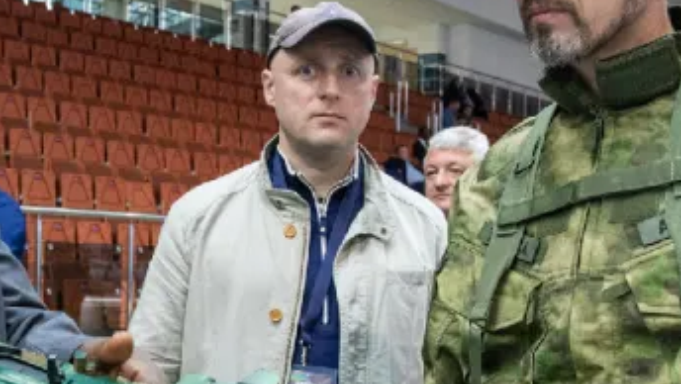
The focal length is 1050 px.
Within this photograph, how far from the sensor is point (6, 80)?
32.6 feet

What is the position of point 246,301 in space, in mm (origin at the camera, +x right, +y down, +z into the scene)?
(-199, 231, 2192)

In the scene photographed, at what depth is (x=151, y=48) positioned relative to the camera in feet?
40.4

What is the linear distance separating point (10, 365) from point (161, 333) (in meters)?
1.31

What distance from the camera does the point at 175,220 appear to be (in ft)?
7.64

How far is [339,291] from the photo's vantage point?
2207 millimetres

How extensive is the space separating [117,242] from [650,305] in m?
4.74

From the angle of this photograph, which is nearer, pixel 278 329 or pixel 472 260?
pixel 472 260

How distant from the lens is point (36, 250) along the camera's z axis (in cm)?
548

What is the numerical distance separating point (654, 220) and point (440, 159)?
2.39 meters

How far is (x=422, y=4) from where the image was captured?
1743 cm

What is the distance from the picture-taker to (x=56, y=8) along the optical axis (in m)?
11.6

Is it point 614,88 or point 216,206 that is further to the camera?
point 216,206

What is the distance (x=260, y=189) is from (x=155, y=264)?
0.95ft

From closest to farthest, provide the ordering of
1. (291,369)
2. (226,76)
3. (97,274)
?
(291,369) → (97,274) → (226,76)

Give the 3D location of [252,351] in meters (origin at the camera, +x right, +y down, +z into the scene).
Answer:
(-0.18, 0.33, 2.16)

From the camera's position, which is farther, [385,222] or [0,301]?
[385,222]

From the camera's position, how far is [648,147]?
1545 mm

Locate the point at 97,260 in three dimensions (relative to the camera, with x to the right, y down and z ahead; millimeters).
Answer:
(-1368, 384, 5811)

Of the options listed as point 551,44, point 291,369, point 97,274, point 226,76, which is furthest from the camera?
point 226,76

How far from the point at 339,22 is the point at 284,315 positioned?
0.64 metres

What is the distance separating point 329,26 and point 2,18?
9.21 meters

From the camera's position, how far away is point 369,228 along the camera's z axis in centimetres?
226
